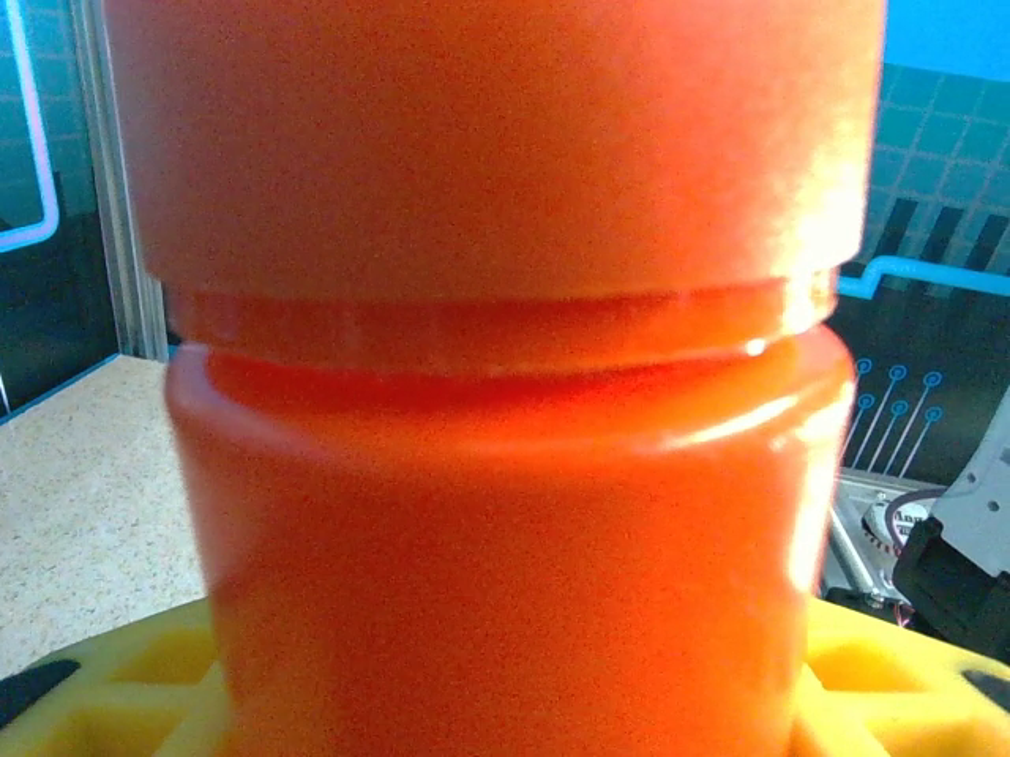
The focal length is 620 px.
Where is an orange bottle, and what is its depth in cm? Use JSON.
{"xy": [496, 256], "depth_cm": 4.3}
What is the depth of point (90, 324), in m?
0.667
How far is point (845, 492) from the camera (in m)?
0.648
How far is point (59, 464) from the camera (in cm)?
51.4
